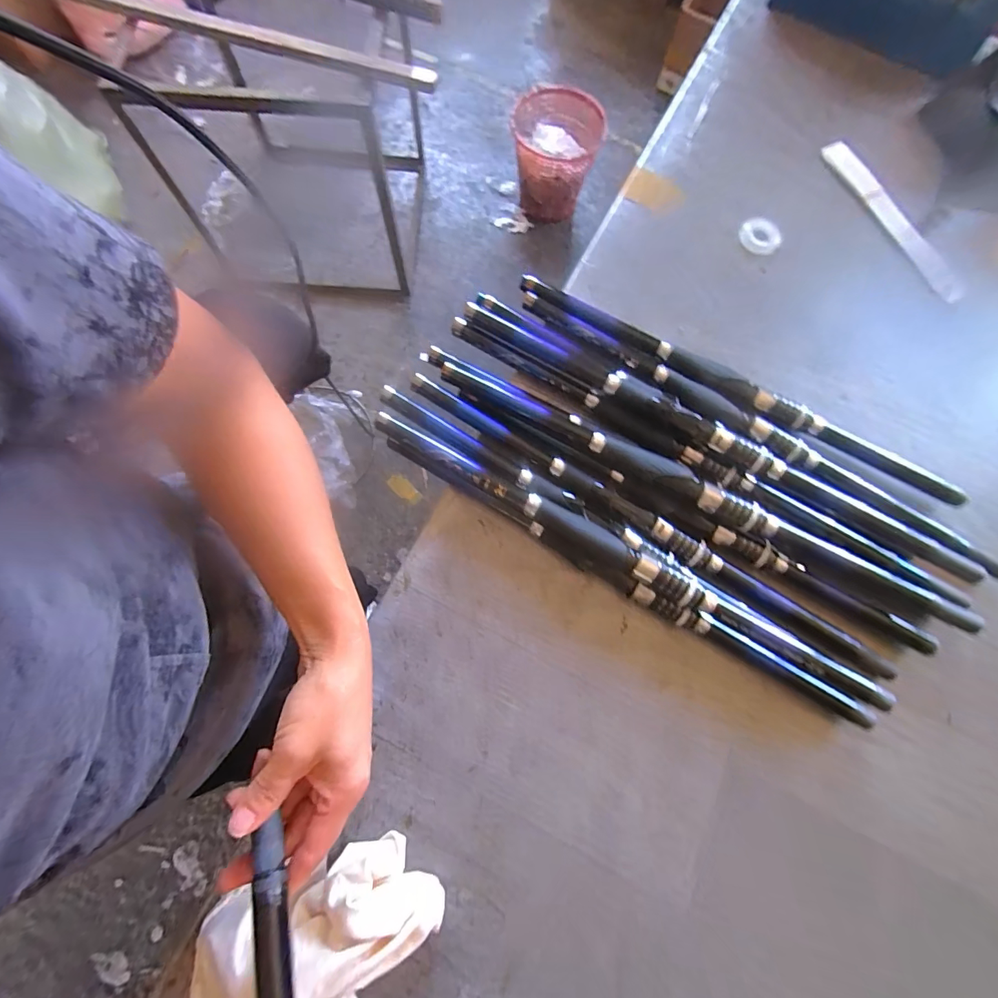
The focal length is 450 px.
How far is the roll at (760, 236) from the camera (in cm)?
56.9
